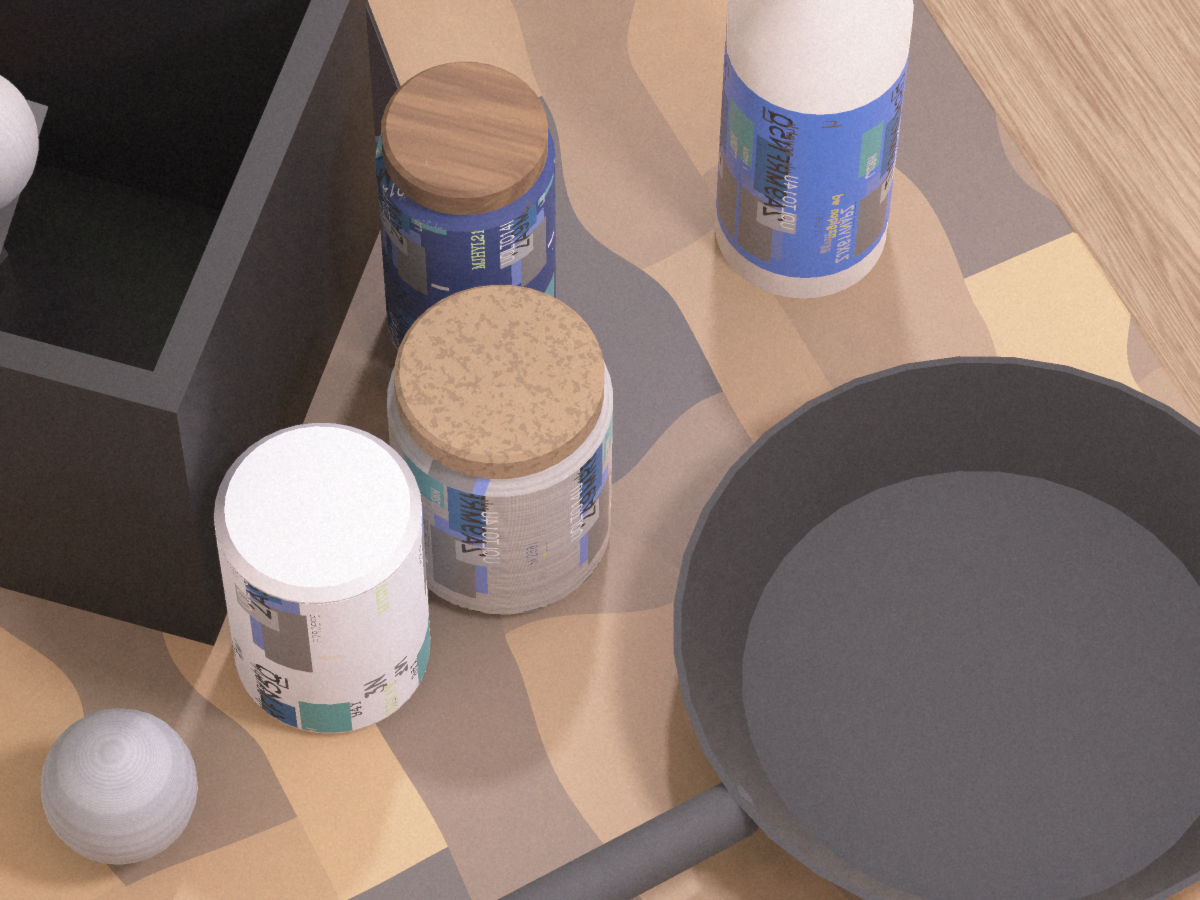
<question>I'd like to know the distance between the jar located at 505,446 and the can located at 324,576.
(A) 0.04 m
(B) 0.08 m</question>
<answer>(B)</answer>
<question>At what distance from the camera does the can located at 324,576 appear?
(A) 0.37 m
(B) 1.42 m
(C) 0.19 m
(D) 0.72 m</question>
<answer>(B)</answer>
<question>depth from camera for the ball located at 119,786
(A) 0.80 m
(B) 1.44 m</question>
<answer>(B)</answer>
